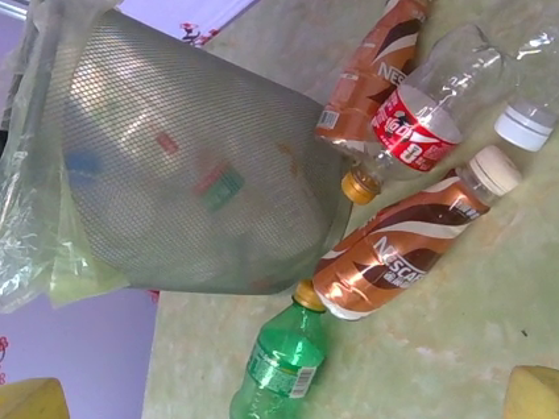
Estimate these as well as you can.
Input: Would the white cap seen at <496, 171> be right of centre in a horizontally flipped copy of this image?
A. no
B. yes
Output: A.
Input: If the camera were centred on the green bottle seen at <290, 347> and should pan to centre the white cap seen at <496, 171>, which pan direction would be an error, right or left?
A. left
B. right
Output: A.
